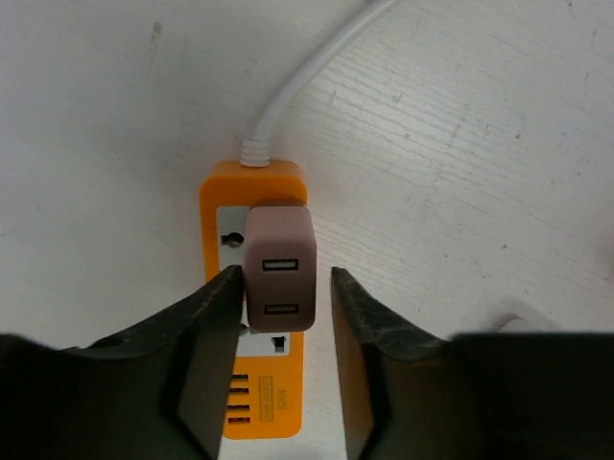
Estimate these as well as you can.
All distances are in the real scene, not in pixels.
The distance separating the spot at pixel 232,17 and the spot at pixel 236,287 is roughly 12 centimeters.
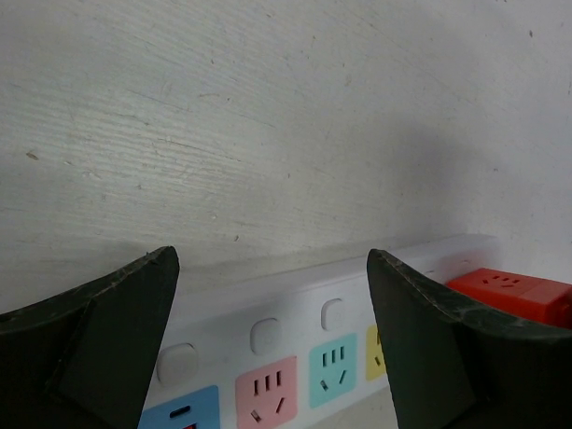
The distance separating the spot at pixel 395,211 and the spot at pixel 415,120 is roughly 7 centimeters.
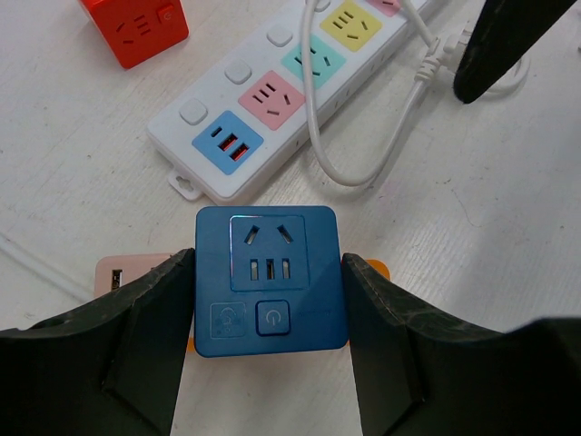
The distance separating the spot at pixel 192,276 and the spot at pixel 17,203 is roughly 19 centimeters.
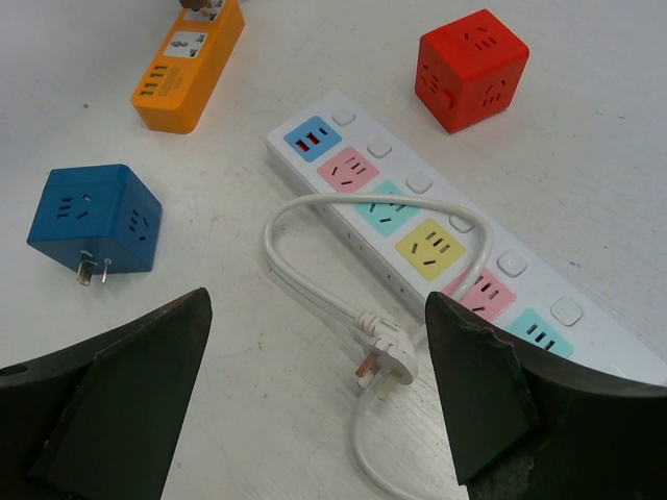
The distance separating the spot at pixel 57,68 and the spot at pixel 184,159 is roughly 21 centimeters.
